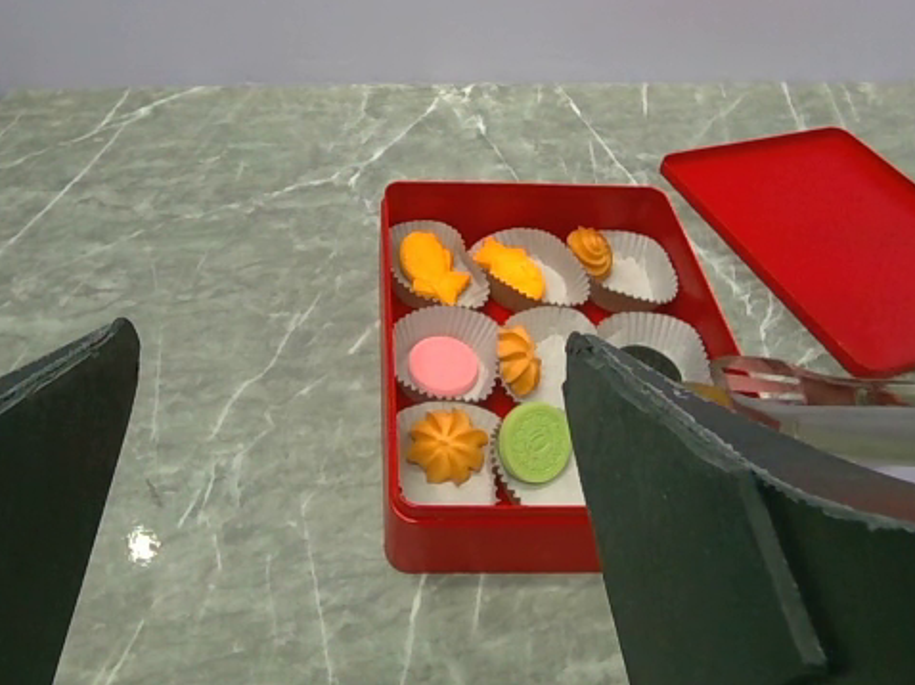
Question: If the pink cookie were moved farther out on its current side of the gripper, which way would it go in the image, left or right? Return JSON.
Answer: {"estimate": "right"}

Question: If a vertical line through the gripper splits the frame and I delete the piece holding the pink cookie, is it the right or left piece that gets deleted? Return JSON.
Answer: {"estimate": "right"}

